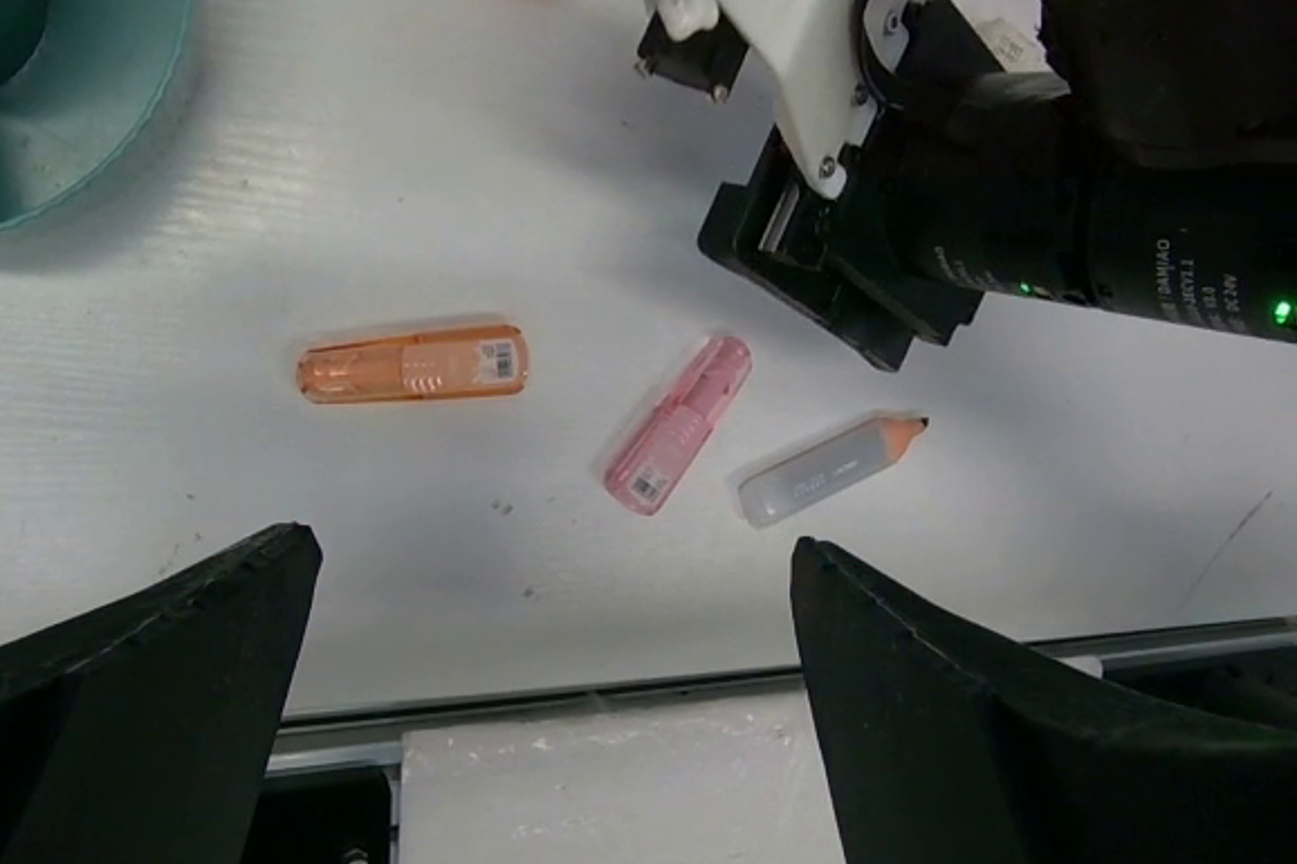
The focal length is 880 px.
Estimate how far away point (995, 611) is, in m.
0.479
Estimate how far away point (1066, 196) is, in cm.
19.8
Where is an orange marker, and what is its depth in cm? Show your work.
Pixel: (456, 364)
Endpoints: (297, 373), (525, 358)
Apparent size = sqrt((525 - 297)^2 + (373 - 358)^2) = 228 px
True size: about 8.4 cm
Distance from the camera = focal length * true size / apparent size = 880 * 8.4 / 228 = 32.4 cm
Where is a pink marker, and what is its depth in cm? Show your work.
Pixel: (660, 454)
Endpoints: (622, 504), (744, 345)
Apparent size = sqrt((744 - 622)^2 + (504 - 345)^2) = 200 px
True size: about 8.5 cm
Distance from the camera = focal length * true size / apparent size = 880 * 8.5 / 200 = 37.4 cm
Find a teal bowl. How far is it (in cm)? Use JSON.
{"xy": [28, 39], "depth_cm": 24.3}
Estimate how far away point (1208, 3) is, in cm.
13.7
